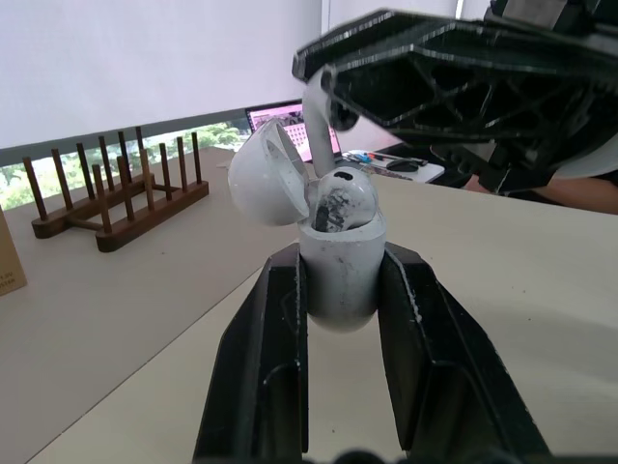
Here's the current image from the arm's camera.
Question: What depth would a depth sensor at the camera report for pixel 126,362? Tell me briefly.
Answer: Close to 268 millimeters.

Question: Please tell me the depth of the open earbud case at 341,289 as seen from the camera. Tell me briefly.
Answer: Somewhere near 83 millimeters.

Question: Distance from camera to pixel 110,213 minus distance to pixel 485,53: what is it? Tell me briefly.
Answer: Roughly 409 millimeters farther from the camera.

